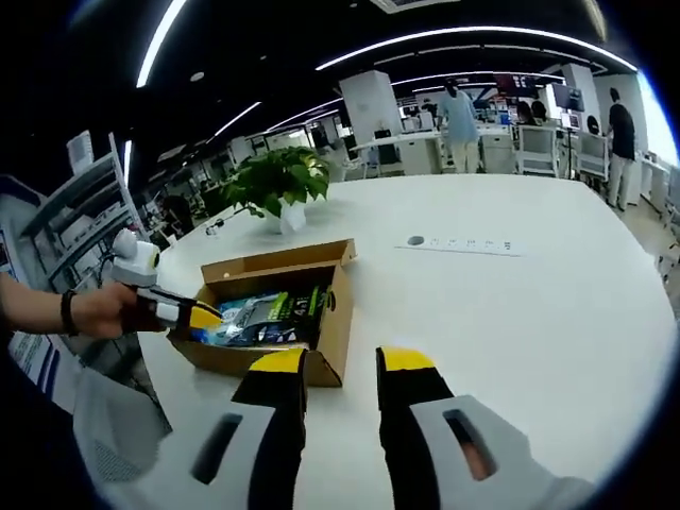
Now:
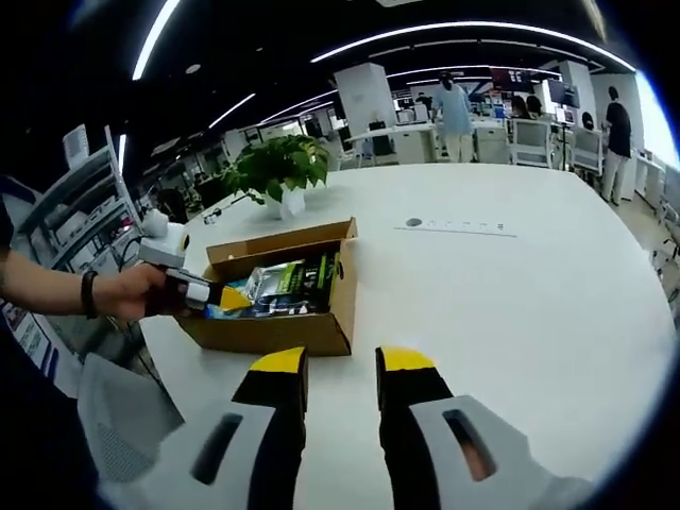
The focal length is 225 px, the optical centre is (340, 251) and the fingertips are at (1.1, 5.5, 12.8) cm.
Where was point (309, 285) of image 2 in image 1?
[300, 313]
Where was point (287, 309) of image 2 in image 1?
[276, 336]
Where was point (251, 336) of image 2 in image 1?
[241, 361]
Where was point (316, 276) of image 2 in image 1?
[307, 305]
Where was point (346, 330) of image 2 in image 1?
[337, 364]
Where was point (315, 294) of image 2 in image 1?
[305, 322]
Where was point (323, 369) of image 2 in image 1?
[314, 398]
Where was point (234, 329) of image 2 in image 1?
[225, 352]
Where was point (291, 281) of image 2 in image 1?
[282, 309]
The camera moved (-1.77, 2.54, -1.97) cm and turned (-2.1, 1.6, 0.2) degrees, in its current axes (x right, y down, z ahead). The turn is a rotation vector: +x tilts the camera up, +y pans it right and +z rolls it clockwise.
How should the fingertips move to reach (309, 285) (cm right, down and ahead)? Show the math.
Match in image 1: (300, 313)
Lens distortion: too large to triangulate
Estimated depth ≈ 31.3 cm
Right of the camera = (x - centre x) × depth / focal length = (309 - 340) × 31.3 / 225 = -4.3 cm
Down from the camera = (y - centre y) × depth / focal length = (285 - 251) × 31.3 / 225 = 4.7 cm
Offset = (right, down, depth) - fingertips = (-4.3, 4.7, 31.3) - (1.1, 5.5, 12.8) = (-5.4, -0.8, 18.5) cm
Would the fingertips close on that exact spot? no
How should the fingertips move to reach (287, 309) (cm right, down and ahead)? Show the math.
Match in image 1: (276, 336)
Lens distortion: too large to triangulate
Estimated depth ≈ 27.8 cm
Right of the camera ≈ -6.9 cm
Down from the camera ≈ 7.5 cm
Offset = (right, down, depth) - fingertips = (-6.9, 7.5, 27.8) - (1.1, 5.5, 12.8) = (-8.0, 2.0, 15.0) cm
Would the fingertips close on that exact spot? no
